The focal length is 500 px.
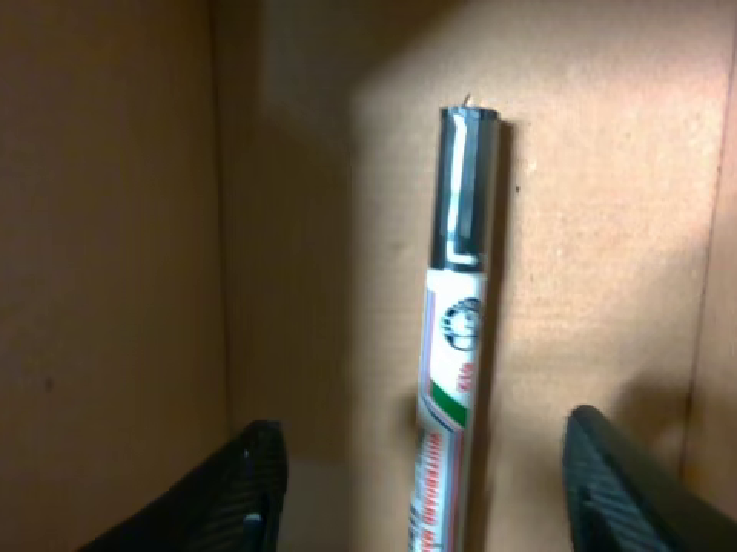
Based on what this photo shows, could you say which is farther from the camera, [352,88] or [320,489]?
[320,489]

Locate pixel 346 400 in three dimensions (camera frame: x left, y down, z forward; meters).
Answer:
(0.006, 0.036, 0.145)

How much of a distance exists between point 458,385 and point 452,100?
0.07m

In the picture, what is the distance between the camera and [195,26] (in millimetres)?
127

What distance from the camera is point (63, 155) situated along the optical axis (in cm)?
9.2

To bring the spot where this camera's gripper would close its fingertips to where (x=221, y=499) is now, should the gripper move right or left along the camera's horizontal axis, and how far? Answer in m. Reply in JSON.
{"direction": "left", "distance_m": 0.027}

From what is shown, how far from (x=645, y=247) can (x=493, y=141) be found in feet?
0.16

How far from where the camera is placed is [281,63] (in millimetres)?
132

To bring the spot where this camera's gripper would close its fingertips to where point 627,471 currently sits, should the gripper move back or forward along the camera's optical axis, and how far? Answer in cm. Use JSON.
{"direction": "back", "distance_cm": 2.9}

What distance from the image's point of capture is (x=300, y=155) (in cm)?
13.5

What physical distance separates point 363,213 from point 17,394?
0.08 m

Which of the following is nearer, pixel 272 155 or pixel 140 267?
pixel 140 267

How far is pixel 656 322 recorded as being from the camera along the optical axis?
0.12 metres

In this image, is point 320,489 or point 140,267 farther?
point 320,489

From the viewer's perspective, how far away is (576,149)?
0.398 feet

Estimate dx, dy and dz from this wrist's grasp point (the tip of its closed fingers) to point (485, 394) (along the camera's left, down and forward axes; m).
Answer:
(-0.025, -0.001, 0.042)

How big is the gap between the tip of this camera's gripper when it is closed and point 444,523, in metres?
0.04

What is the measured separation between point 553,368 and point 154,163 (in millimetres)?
111

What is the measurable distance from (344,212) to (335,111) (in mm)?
26

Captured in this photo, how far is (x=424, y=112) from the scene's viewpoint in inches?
4.98

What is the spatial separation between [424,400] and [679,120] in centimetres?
9.3

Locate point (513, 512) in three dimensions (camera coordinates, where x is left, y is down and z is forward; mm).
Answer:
(-42, 69, 141)

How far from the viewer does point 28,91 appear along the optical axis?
0.278 ft

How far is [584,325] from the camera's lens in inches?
5.03

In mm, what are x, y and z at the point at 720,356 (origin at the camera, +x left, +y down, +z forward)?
(-84, 19, 111)
